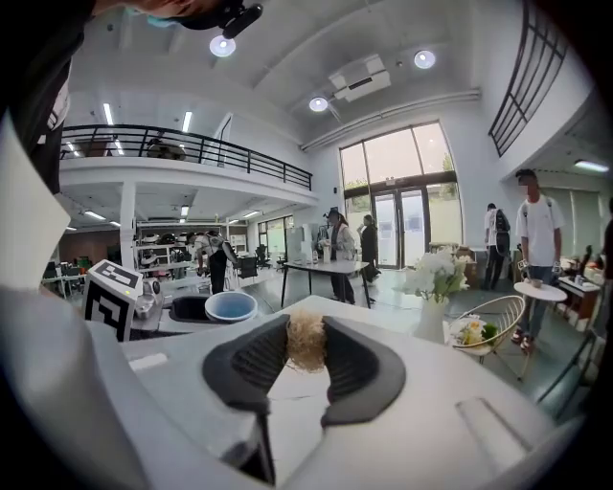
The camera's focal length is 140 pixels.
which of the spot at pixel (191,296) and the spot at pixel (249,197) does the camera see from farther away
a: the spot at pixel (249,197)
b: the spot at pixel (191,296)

a

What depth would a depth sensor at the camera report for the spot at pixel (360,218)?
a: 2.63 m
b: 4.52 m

b

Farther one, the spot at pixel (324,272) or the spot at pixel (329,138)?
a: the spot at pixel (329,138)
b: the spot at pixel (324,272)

a

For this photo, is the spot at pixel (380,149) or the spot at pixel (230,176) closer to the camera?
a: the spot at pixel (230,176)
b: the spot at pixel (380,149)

a

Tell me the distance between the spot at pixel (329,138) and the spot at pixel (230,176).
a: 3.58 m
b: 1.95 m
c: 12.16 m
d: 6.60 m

a

